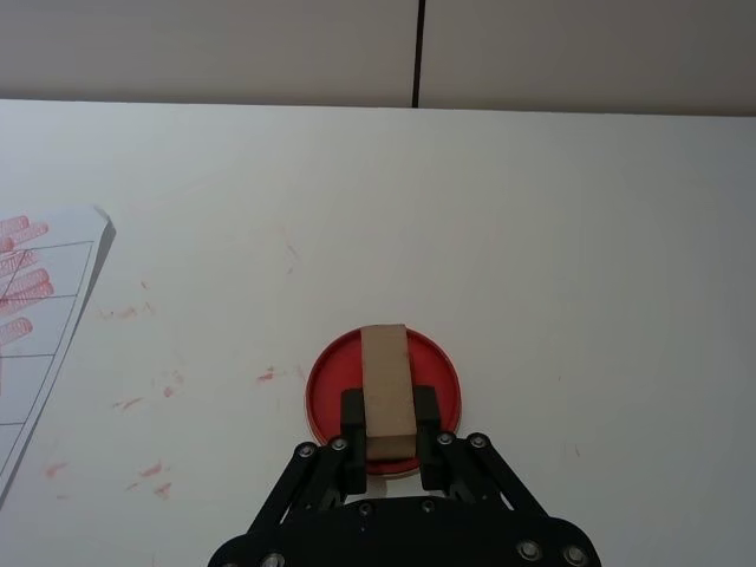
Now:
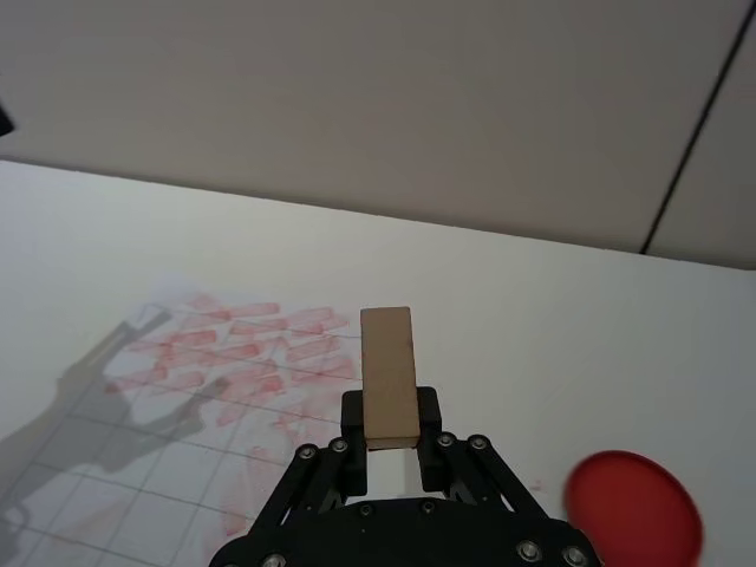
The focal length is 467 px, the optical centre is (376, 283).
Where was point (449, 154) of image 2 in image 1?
out of view
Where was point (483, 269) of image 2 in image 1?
[235, 145]
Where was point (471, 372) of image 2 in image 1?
[209, 264]
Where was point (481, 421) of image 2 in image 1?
[216, 318]
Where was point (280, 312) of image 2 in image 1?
out of view
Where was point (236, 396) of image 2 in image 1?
out of view
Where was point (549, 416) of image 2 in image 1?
[301, 297]
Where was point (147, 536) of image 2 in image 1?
out of view
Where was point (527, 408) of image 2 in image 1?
[274, 292]
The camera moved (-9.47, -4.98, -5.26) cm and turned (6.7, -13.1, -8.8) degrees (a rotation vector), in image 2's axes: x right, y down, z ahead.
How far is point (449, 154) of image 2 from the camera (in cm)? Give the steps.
Same point in image 1: out of view, so can't triangulate
Estimated depth ~ 37.4 cm
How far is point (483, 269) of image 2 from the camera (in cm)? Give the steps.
Same point in image 1: (235, 145)
Lens distortion: small
Corrected for the turn = (235, 145) rotated by (-6.7, 13.1, 8.8) degrees = (365, 196)
Parallax in x = 365 - 483 = -118 px
Pixels from centre = 365 - 376 = -11 px
Depth = (focal length * move right - pixels from centre * move ahead) / parallax = (467 * (-9.47) - (-11) * (-5.26)) / (-118) = (-4422.49 - 57.86) / (-118) = -4480.35 / (-118) = 38.0 cm
